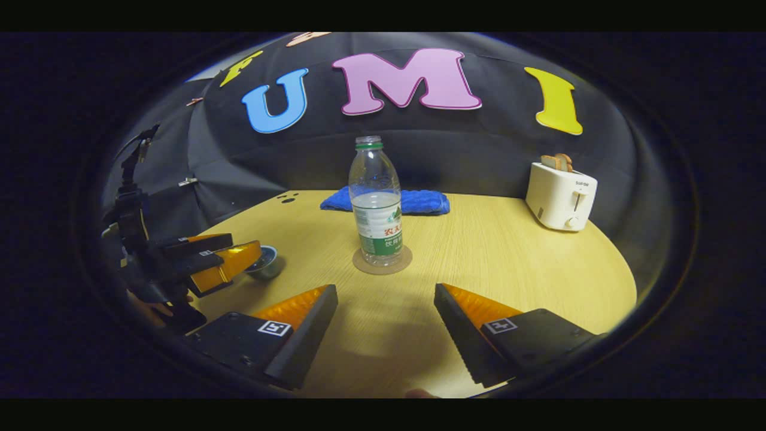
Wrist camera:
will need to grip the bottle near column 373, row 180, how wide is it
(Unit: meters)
0.061 meters
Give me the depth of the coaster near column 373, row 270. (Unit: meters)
0.261 meters
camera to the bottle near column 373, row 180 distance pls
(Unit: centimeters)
20.0 centimeters
